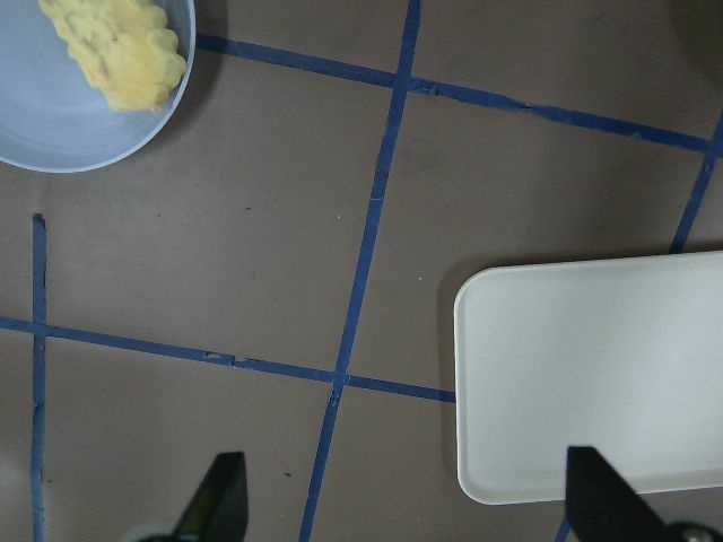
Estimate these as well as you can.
Query: I'm checking: the surface at (310,487) further than 90 centimeters from the camera?
Result: No
Query: I'm checking: the surface at (99,488) further than 30 centimeters from the camera?
Result: Yes
Query: I'm checking: the surface at (468,113) further than 17 centimeters from the camera?
Result: Yes
Query: I'm checking: the surface at (669,405) further than 100 centimeters from the camera?
Result: No
Query: I'm checking: the surface at (110,79) further than 20 centimeters from the camera?
Result: Yes
Query: I'm checking: the surface at (130,60) further than 20 centimeters from the camera?
Result: Yes
Query: Need depth of the surface at (202,230) from the camera. (in centimeters)
Result: 39.6 centimeters
